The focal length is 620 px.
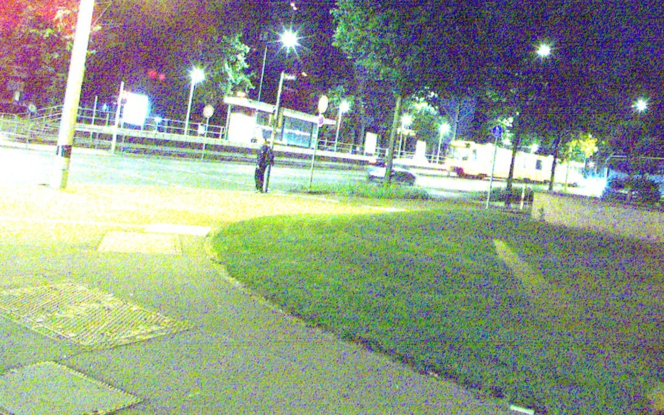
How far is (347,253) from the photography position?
23.7 ft

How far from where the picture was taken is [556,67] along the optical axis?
111ft

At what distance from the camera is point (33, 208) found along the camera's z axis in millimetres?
10431

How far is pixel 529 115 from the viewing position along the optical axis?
110 feet

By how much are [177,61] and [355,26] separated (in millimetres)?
33487

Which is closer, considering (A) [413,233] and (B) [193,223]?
(A) [413,233]

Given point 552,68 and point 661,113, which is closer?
point 552,68

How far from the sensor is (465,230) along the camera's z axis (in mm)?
7787

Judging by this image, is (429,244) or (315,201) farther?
(315,201)

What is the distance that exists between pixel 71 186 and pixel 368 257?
10576 mm

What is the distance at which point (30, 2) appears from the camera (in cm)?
4635

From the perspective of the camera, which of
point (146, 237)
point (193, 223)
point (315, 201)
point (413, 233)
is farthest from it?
point (315, 201)

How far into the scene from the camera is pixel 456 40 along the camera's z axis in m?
22.3

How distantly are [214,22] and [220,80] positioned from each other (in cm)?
503

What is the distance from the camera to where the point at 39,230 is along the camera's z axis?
841cm

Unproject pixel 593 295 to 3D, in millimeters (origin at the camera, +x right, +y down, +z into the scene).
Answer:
(2399, 780, 5574)

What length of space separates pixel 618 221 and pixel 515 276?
2432 millimetres

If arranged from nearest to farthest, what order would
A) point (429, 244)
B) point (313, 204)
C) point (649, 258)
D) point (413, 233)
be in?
1. point (649, 258)
2. point (429, 244)
3. point (413, 233)
4. point (313, 204)

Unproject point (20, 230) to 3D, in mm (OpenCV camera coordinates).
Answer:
(-3940, 262, 8198)

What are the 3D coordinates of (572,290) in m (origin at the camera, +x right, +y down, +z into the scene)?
(2.26, 0.74, 5.71)

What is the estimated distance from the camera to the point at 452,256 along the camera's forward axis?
6708mm

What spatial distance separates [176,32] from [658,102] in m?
45.8

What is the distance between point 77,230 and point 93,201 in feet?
11.5
